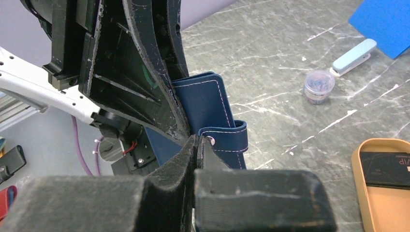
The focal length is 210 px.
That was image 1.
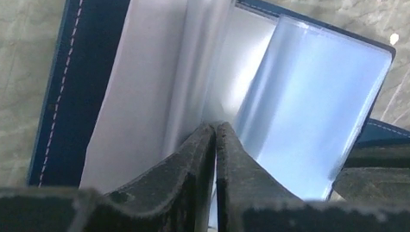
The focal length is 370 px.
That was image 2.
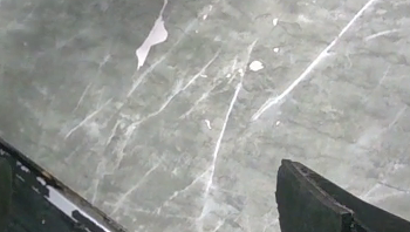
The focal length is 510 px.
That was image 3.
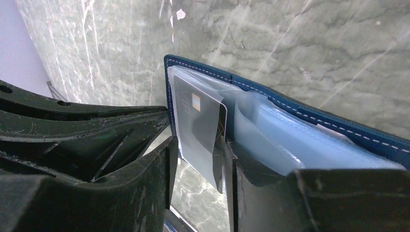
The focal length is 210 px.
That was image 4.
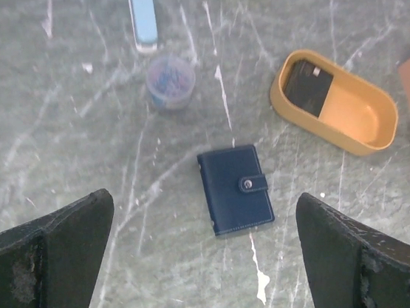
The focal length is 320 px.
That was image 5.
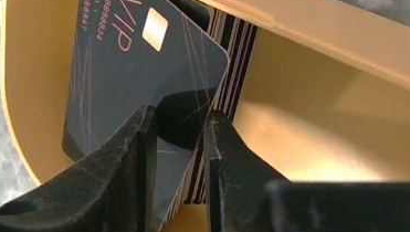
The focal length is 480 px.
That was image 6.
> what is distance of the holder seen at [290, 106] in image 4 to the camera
4.2 inches
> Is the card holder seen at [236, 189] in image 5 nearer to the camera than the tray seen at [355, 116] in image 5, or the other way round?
the card holder
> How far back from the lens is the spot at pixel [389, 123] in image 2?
8.6 inches
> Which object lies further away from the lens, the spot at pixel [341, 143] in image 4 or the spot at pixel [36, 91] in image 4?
the spot at pixel [36, 91] in image 4
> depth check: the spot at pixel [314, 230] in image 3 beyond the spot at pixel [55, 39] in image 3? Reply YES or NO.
NO
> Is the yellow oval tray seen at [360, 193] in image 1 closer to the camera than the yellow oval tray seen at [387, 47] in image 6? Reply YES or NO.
NO
